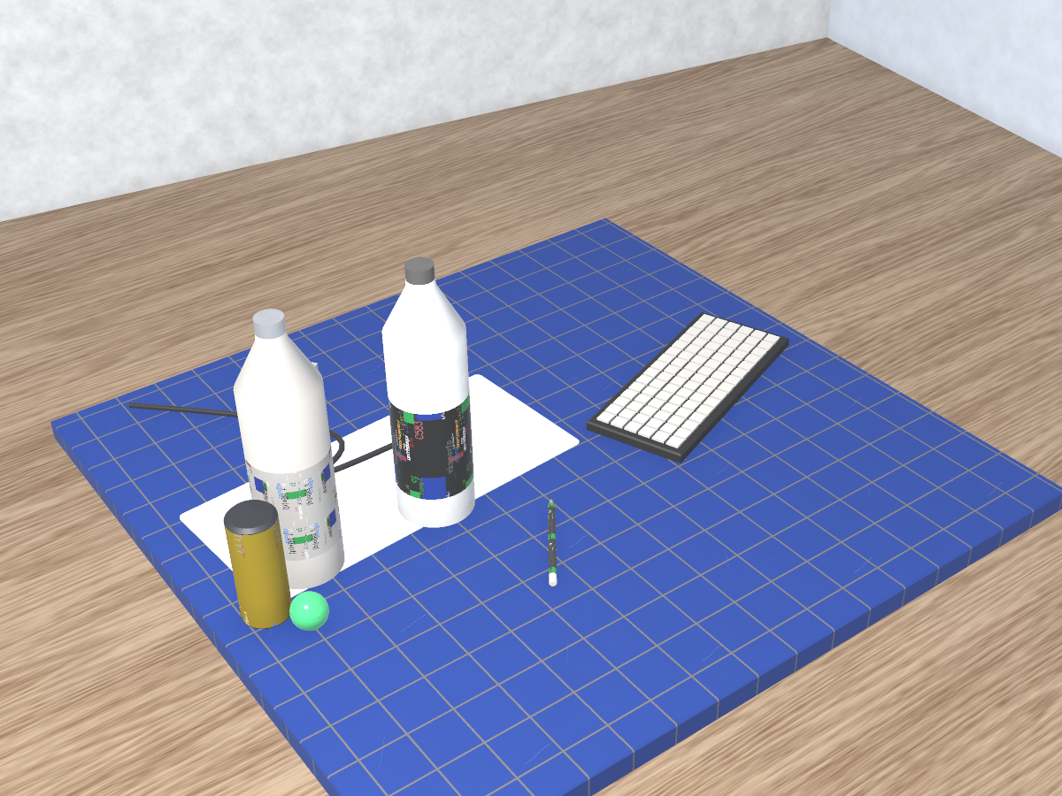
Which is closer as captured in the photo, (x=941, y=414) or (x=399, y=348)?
(x=399, y=348)

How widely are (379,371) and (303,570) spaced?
0.42m

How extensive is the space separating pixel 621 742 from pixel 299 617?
349 millimetres

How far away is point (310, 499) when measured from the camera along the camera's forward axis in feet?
4.72

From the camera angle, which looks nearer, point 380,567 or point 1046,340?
point 380,567

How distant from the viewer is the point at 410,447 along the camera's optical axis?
4.994 feet

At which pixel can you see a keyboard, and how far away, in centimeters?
(688, 386), 176.9 centimeters

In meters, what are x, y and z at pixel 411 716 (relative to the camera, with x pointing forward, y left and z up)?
(1.352, 0.114, -0.304)

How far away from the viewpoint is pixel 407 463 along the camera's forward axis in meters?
1.54

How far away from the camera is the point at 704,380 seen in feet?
5.84

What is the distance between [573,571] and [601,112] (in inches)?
113.15

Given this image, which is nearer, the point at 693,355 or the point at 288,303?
the point at 693,355

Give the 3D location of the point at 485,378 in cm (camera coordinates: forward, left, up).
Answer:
(182.3, 5.9, 2.6)

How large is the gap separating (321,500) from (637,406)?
45.7 cm

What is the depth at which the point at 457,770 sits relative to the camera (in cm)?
129.7

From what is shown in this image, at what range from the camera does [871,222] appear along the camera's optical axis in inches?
141.75

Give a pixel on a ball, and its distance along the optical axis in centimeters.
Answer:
(309, 610), 142.6 centimeters

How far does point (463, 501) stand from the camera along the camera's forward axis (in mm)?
1578

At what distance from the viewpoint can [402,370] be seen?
1.47 meters
